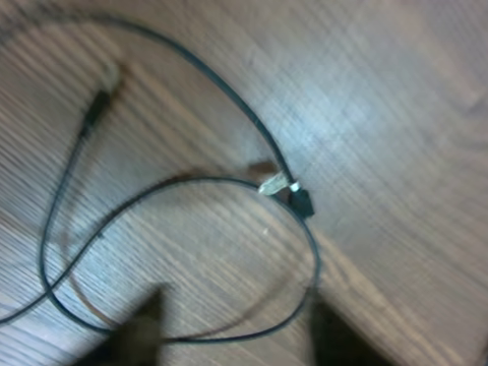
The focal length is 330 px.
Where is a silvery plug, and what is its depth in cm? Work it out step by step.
Pixel: (277, 187)
Endpoints: (259, 193), (286, 177)
Apparent span = sqrt((286 - 259)^2 + (193 - 177)^2) = 31 px
Actual span: about 1.7 cm
Distance = focal length * actual span / apparent span = 330 * 1.7 / 31 = 18.1 cm
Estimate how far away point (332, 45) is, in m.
0.168
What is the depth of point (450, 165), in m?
0.197
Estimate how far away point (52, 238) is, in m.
0.188
